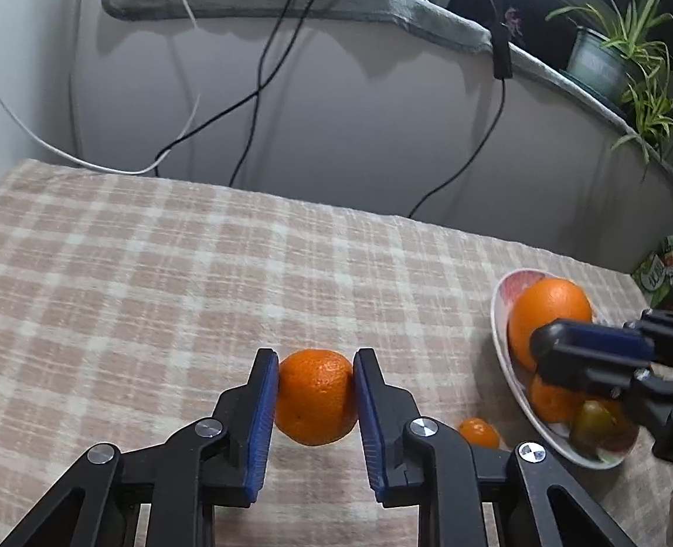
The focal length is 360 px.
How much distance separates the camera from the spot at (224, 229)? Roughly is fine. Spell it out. twenty-five centimetres
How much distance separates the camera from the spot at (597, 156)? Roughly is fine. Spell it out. forty-six centimetres
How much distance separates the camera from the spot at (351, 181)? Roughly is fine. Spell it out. forty-seven centimetres
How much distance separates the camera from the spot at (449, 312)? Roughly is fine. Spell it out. twenty-six centimetres
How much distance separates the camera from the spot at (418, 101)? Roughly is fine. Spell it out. thirty-nine centimetres
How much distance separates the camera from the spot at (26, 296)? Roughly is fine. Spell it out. sixteen centimetres
